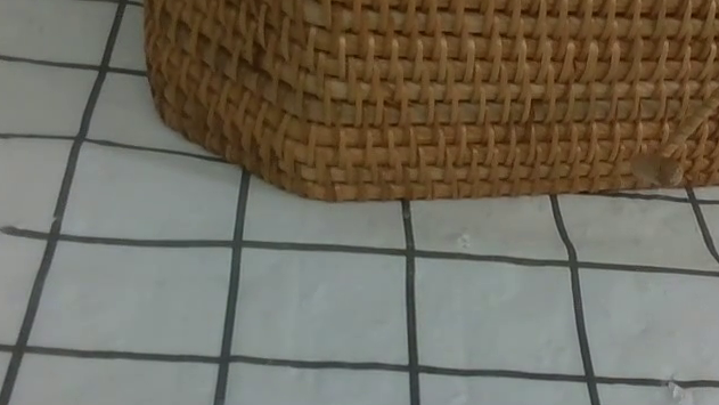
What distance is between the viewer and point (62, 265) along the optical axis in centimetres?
26.9

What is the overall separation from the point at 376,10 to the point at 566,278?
0.303 feet

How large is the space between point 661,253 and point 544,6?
86mm

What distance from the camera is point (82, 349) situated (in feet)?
0.819

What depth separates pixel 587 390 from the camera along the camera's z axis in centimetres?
25.8

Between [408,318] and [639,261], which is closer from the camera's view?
[408,318]

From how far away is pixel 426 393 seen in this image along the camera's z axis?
0.251 meters

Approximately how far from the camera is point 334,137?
0.928 feet

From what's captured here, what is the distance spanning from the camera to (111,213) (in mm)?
285

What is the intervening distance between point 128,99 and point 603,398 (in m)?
0.167

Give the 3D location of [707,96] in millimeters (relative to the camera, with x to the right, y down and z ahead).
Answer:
(102, -31, 299)

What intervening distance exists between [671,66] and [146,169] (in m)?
0.152

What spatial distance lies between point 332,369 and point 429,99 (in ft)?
0.253

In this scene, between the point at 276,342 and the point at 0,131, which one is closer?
the point at 276,342

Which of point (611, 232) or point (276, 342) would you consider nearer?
point (276, 342)

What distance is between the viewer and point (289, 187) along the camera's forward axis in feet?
0.977

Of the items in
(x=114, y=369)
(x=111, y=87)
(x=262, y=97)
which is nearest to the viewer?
(x=114, y=369)

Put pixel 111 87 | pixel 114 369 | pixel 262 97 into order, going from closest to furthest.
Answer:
pixel 114 369
pixel 262 97
pixel 111 87

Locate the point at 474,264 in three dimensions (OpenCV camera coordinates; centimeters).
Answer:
(3.2, 1.7, 28.8)

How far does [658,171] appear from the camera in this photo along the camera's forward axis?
31.9 cm

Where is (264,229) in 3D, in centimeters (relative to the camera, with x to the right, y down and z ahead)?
(-2.6, 0.8, 28.8)

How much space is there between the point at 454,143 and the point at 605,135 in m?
0.047

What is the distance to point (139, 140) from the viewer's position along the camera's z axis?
1.013ft
